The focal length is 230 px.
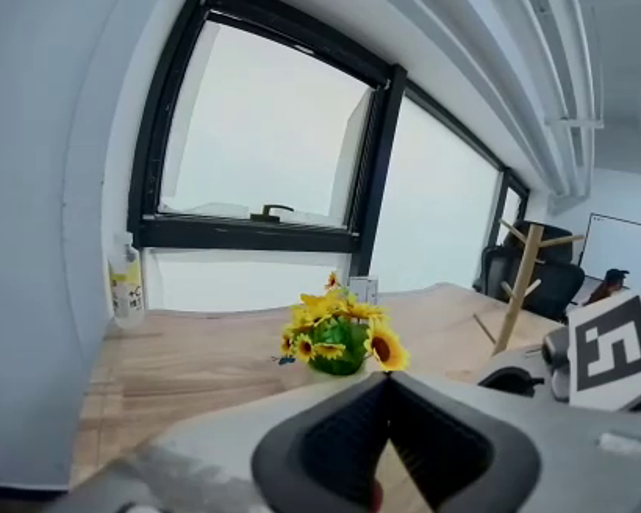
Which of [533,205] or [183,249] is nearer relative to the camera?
[183,249]

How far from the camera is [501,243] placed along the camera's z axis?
204.1 cm

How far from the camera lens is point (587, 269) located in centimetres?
191.8

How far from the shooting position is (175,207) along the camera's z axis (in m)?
0.794

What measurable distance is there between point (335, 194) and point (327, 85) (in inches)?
19.32

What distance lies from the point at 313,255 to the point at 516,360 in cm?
94.9

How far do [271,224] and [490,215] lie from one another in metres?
2.087

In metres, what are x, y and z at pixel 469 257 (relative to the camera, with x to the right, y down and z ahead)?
(1.329, 0.013, 1.839)

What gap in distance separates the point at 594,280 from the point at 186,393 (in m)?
4.092

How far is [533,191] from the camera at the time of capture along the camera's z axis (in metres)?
2.162

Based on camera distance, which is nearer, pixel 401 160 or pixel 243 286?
pixel 243 286

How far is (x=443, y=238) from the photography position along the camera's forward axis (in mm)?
1553

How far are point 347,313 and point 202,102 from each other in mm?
862

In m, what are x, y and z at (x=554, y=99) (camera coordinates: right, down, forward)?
(1.336, -0.975, 0.803)

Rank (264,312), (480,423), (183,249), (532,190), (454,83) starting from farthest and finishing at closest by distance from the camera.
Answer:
(532,190)
(454,83)
(183,249)
(264,312)
(480,423)

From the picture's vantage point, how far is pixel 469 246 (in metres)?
1.796

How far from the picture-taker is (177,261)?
0.806 metres

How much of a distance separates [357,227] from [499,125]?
117.3 centimetres

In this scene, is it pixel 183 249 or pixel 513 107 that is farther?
pixel 513 107

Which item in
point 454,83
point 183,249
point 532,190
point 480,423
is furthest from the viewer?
point 532,190

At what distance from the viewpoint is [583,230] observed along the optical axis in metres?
2.020

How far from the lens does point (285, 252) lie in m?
0.999

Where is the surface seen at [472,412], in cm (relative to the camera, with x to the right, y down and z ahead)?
(4.6, 5.2, 5.8)
